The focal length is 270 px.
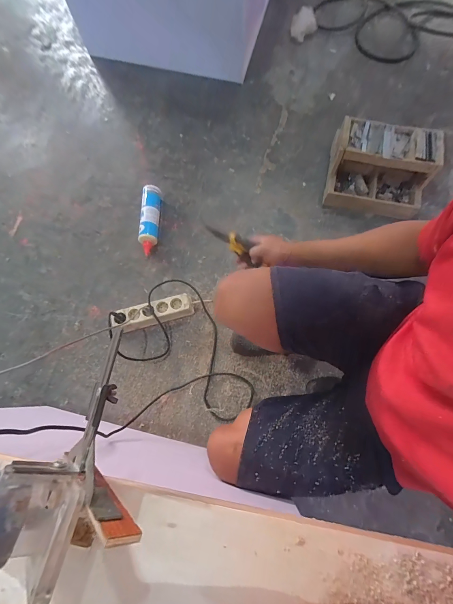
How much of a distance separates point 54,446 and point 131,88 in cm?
144.0

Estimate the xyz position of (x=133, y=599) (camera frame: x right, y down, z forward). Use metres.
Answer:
(-0.089, 0.290, 0.246)

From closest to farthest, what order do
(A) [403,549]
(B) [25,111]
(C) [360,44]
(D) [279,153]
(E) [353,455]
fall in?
1. (A) [403,549]
2. (E) [353,455]
3. (D) [279,153]
4. (B) [25,111]
5. (C) [360,44]

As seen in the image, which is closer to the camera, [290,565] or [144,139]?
[290,565]

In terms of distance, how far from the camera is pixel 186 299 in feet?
2.930

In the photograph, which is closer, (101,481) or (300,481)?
(101,481)

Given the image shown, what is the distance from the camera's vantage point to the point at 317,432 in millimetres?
483

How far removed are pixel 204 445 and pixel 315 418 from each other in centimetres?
43.0

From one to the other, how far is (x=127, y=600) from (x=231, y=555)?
10.7cm

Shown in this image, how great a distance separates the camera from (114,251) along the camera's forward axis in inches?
41.41

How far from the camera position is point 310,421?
498 mm

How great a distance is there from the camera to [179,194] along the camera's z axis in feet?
3.634

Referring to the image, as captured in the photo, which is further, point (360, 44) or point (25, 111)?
point (360, 44)

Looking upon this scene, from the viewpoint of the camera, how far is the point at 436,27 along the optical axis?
1.267 metres

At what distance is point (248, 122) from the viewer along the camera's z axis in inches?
46.88

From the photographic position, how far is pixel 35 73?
1340 mm

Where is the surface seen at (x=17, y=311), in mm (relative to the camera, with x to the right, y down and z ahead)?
(-717, 43, 990)

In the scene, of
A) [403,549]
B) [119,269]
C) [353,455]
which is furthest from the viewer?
[119,269]

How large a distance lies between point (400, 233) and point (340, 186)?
2.200 feet

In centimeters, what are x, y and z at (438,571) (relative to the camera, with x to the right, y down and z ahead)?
(21.3, 27.0, 23.5)

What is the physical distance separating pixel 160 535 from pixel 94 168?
53.60 inches

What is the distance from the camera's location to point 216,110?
47.81 inches

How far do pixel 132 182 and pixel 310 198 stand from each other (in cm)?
71.1
